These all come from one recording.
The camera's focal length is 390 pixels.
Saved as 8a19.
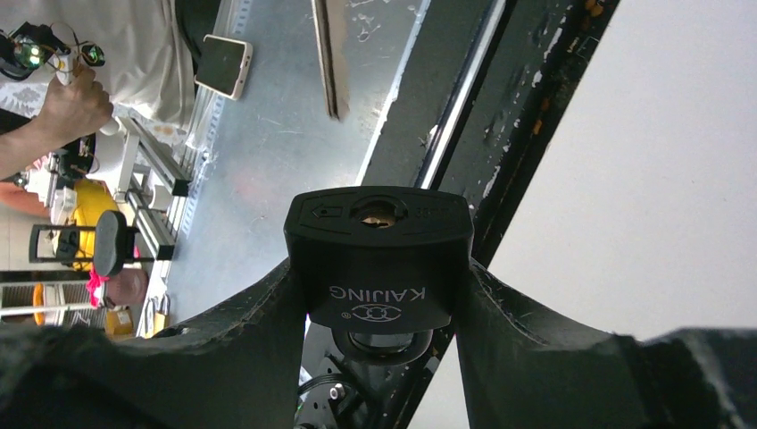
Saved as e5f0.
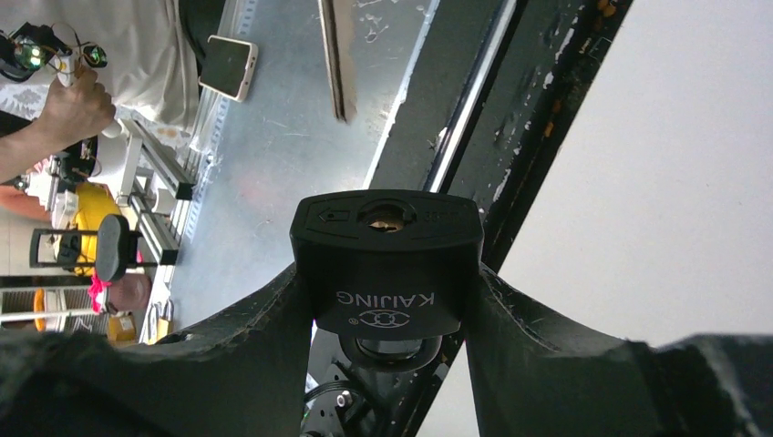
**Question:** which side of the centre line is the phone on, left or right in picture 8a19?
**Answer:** left

